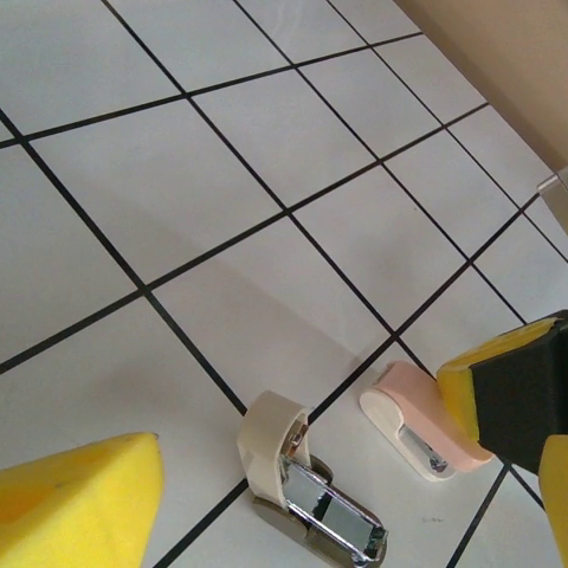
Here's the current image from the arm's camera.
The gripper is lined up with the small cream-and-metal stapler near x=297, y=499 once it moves 2.1 cm to the left and 9.0 cm down.
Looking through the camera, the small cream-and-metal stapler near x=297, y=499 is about 19.0 cm away.
